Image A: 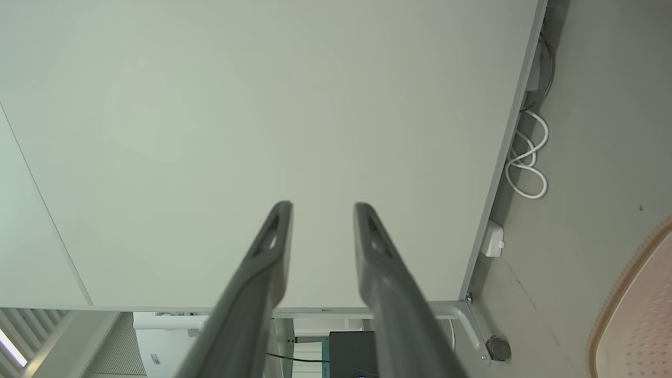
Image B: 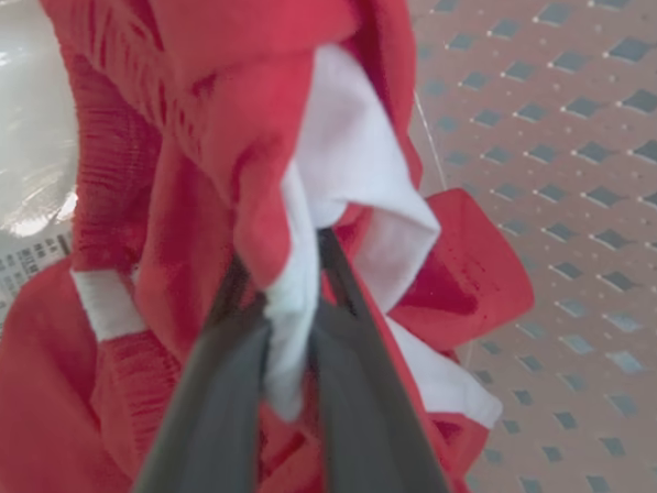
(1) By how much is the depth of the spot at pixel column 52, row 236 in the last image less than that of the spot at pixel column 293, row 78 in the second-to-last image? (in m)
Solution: 0.505
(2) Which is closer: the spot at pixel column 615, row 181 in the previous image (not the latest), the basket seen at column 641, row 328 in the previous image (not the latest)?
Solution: basket seen at column 641, row 328 in the previous image (not the latest)
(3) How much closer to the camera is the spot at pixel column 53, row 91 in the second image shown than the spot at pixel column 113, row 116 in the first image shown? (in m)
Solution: 0.528
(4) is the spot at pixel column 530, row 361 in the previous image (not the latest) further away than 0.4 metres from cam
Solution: Yes.
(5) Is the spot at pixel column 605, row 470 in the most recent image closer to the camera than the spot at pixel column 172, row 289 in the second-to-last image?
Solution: Yes.
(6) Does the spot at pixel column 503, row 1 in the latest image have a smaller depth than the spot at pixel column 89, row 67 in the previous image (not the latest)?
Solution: Yes.
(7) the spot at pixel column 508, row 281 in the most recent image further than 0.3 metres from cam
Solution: No.
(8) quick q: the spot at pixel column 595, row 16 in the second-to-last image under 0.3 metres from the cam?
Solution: No.
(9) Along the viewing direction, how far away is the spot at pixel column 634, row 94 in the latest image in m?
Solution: 0.120
